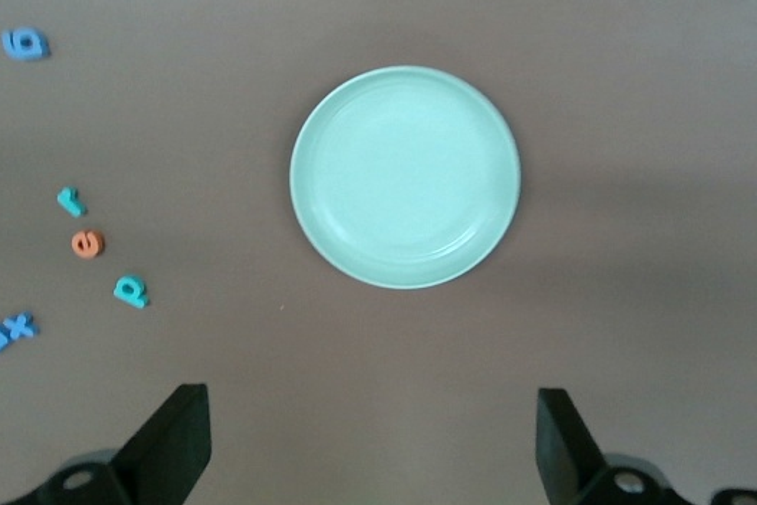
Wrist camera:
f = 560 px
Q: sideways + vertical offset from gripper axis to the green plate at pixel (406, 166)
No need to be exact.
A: right: 1 cm, up: 5 cm
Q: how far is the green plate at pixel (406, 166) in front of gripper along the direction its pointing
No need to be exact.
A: 35 cm
